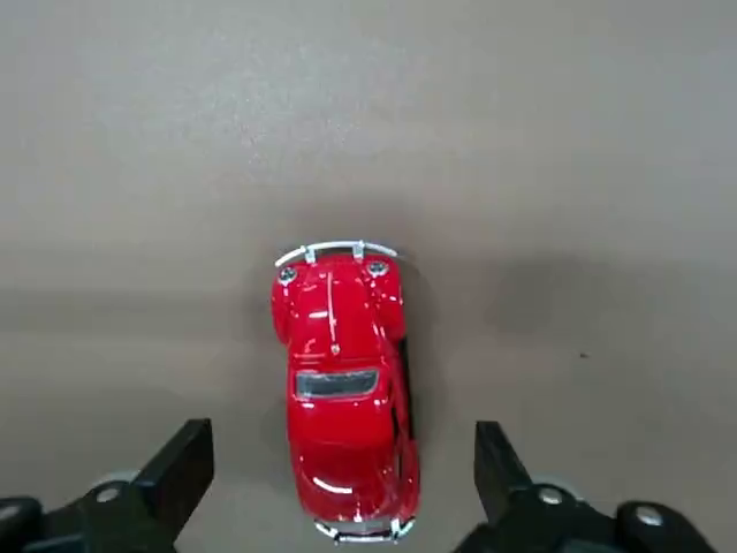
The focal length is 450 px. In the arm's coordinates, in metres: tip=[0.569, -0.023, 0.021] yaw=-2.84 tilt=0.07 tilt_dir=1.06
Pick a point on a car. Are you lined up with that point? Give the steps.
Car: at (336, 290)
Going straight down, the gripper lands at: (346, 427)
Gap right in the image ≈ -0.001 m
Gap up in the image ≈ 0.050 m
Image right, in the arm's axes = (cos(yaw), sin(yaw)) = (cos(-2.84), sin(-2.84)) = (-0.955, -0.297)
Image up, in the arm's axes = (-sin(yaw), cos(yaw)) = (0.297, -0.955)
Move = gap right · image right + gap up · image up = -0.001 · (-0.955, -0.297) + 0.050 · (0.297, -0.955) = (0.016, -0.047) m
Target = tip + move = (0.569, -0.023) + (0.016, -0.047) = (0.585, -0.070) m
Distance to move = √(0.016² + (-0.047)²) = 0.050 m
Lined up (within 0.02 m)? 0.050 ≥ 0.02, so no
